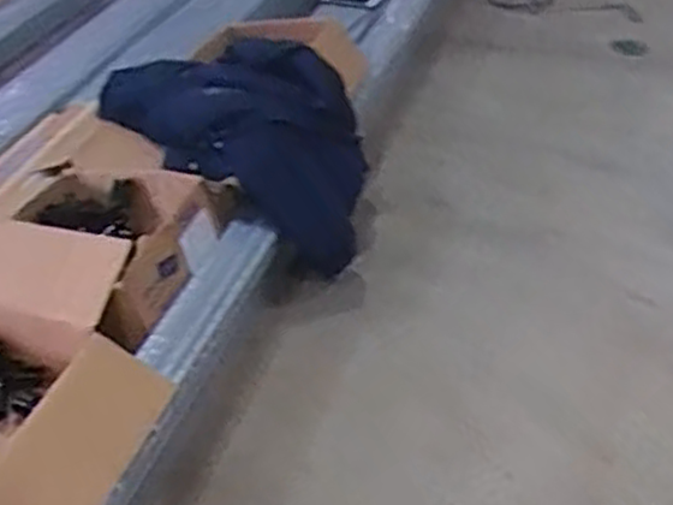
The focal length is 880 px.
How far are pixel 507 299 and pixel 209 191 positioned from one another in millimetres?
558

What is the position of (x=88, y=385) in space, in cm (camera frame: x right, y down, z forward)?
(-32.0, 17.1, 113.1)

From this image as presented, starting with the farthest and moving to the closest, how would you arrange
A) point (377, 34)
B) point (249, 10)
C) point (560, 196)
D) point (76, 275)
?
1. point (249, 10)
2. point (377, 34)
3. point (560, 196)
4. point (76, 275)

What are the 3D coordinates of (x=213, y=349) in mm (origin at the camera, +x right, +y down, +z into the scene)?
(-182, 143, 1303)

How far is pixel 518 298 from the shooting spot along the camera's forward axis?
156.2 cm

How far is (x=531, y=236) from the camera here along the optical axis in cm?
172.2

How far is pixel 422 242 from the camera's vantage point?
170.6cm

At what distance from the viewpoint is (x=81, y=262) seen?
1.28 m

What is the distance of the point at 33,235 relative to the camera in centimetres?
132.8

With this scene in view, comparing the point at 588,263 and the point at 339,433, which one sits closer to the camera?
the point at 339,433

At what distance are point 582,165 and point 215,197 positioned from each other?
2.716ft

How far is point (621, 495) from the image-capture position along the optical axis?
3.961 ft

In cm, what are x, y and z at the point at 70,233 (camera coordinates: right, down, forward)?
(-39.3, -2.8, 129.7)

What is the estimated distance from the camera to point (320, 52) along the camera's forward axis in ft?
6.15

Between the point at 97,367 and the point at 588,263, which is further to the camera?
the point at 588,263

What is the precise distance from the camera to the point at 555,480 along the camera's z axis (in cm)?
121.1

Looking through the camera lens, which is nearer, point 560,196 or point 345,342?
point 345,342

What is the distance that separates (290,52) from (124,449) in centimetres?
93.3

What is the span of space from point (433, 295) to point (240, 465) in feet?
1.66

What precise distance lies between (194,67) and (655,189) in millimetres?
992

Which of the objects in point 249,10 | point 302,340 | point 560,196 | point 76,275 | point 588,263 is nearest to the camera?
point 76,275

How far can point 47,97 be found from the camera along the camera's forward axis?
2.02 meters

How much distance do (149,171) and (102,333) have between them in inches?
17.19
